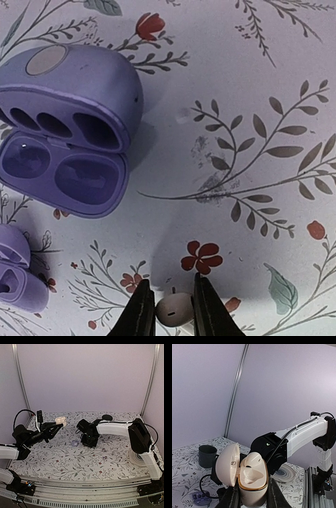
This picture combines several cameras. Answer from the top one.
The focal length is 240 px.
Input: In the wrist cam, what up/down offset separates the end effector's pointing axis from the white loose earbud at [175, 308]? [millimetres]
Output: down 2 mm
